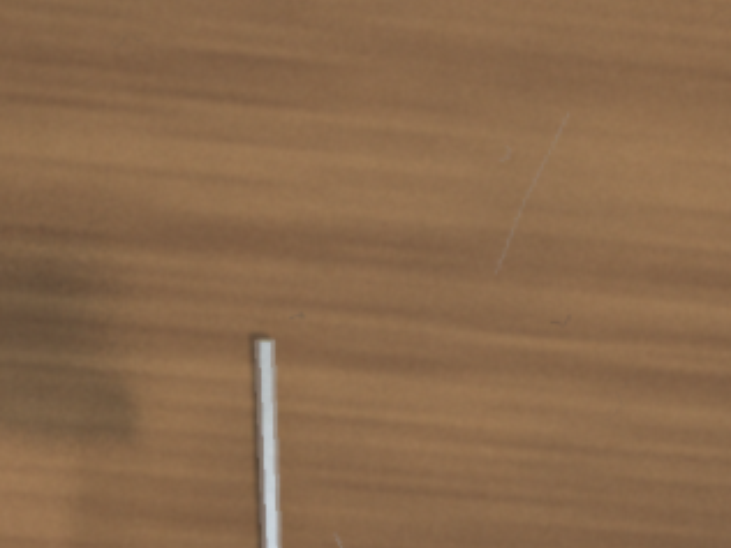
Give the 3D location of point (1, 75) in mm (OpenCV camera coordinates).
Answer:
(-62, -34, 129)

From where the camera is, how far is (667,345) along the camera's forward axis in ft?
0.504

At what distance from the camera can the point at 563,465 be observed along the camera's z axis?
153 mm

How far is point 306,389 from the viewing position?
14.3 centimetres

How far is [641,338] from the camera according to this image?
0.153 metres

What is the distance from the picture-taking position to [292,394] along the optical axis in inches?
5.62

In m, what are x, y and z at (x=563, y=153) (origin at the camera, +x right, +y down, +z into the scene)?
(0.034, -0.021, 0.147)

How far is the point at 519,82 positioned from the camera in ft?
0.475

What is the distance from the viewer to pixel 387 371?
14.5 centimetres

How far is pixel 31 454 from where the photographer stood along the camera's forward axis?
0.444 ft

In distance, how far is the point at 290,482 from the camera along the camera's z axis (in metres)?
0.144
